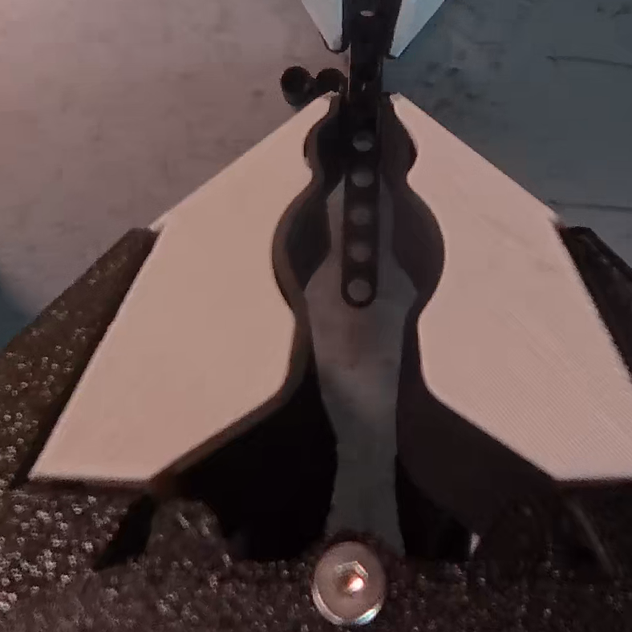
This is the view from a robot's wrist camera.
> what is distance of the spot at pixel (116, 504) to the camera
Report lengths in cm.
Estimated at 6.9 cm.
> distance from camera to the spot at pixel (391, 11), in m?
Maybe 0.126 m.
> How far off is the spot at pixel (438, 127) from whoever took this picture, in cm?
About 11.7 cm from the camera.
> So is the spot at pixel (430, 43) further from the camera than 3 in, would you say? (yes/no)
Yes
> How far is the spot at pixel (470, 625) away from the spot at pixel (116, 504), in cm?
3.4 cm
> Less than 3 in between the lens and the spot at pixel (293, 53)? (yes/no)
No
